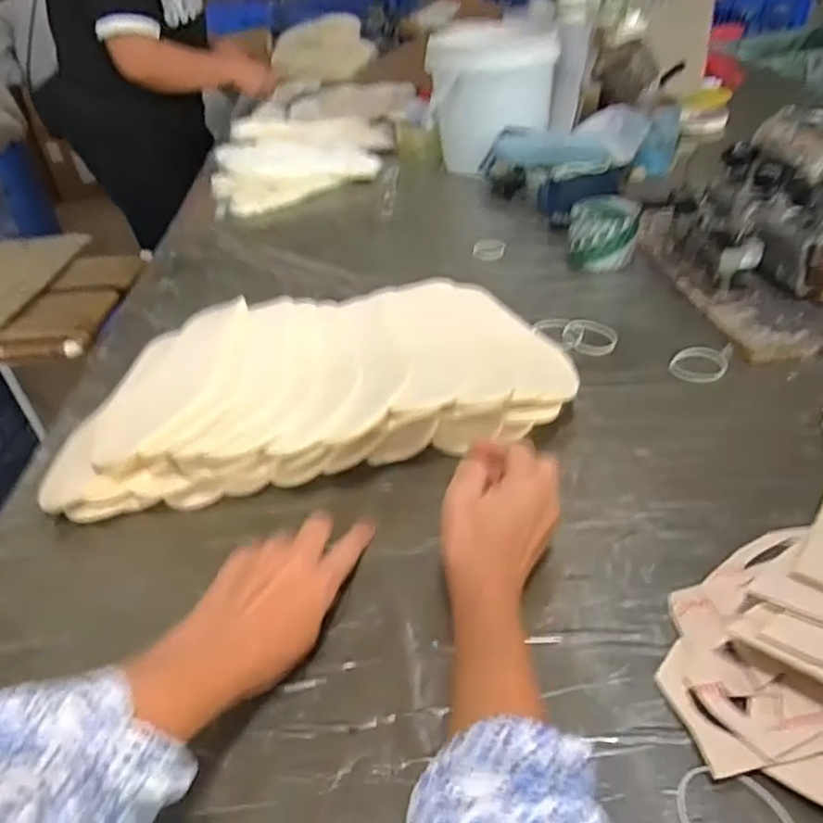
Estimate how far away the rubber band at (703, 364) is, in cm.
62.4
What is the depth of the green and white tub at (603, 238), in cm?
81.7
